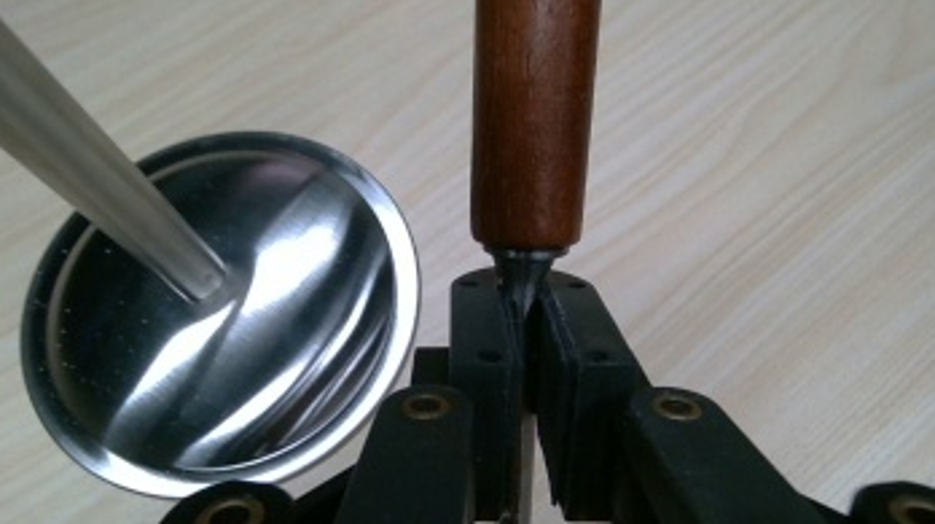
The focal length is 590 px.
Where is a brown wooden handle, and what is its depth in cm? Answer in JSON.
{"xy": [536, 44], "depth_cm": 8.3}
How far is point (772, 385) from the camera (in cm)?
20.9
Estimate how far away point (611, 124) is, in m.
0.250
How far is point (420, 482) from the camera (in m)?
0.062
